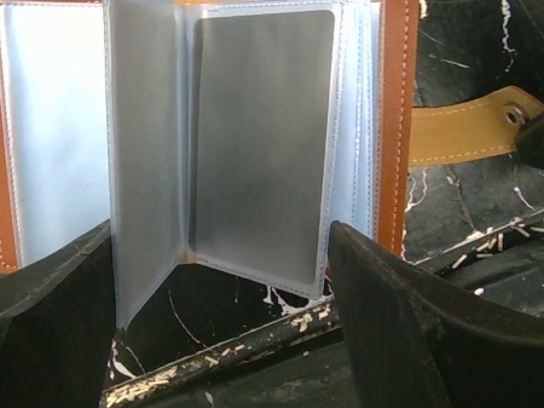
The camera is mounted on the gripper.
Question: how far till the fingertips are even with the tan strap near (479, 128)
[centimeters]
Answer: Approximately 4.0 centimeters

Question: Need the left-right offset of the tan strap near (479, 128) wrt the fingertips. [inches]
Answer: Right: 3.6 inches

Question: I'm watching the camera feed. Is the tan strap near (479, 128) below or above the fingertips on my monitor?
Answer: Above

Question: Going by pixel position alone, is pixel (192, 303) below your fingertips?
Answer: Yes

